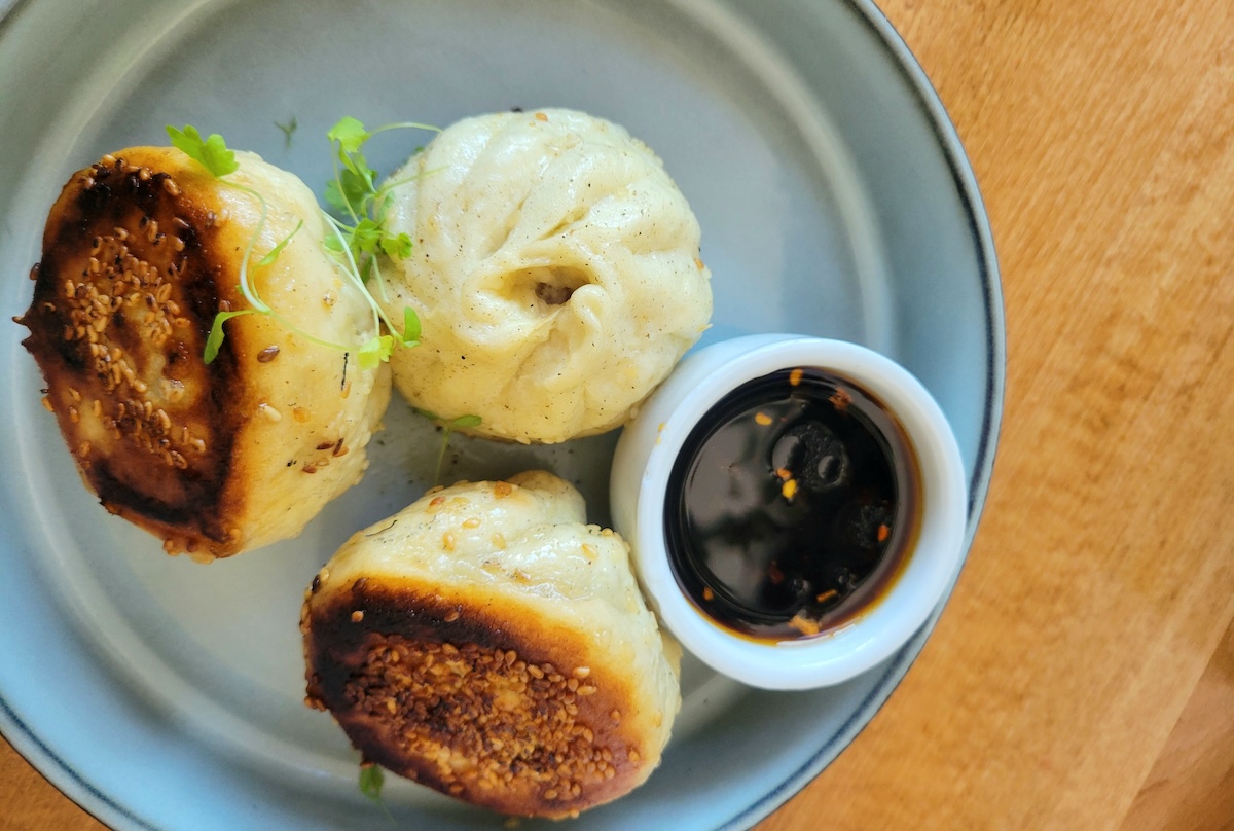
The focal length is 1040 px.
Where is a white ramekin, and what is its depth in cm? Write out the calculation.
Pixel: (658, 463)
Edges: (658, 389), (919, 626)
Span in pixels = sqrt((919 - 658)**2 + (626 - 389)**2) = 353 px
True span ~ 7.1 cm
Depth = focal length * true span / span in pixels = 1040 * 7.1 / 353 = 20.9 cm
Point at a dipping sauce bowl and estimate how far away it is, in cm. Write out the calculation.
Pixel: (791, 508)
Edges: (690, 355), (887, 656)
Span in pixels = sqrt((887 - 690)**2 + (656 - 355)**2) = 360 px
True span ~ 7.6 cm
Depth = focal length * true span / span in pixels = 1040 * 7.6 / 360 = 22.0 cm
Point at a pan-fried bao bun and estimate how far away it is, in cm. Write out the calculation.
Pixel: (154, 344)
Edges: (117, 154), (280, 536)
Span in pixels = sqrt((280 - 117)**2 + (536 - 154)**2) = 415 px
True span ~ 7.6 cm
Depth = focal length * true span / span in pixels = 1040 * 7.6 / 415 = 19.0 cm
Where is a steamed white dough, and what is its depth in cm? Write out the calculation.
Pixel: (542, 273)
Edges: (530, 112), (554, 441)
Span in pixels = sqrt((554 - 530)**2 + (441 - 112)**2) = 330 px
True span ~ 6.3 cm
Depth = focal length * true span / span in pixels = 1040 * 6.3 / 330 = 19.9 cm
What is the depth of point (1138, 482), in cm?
25.9
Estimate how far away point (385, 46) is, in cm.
22.6
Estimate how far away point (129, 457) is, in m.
0.20
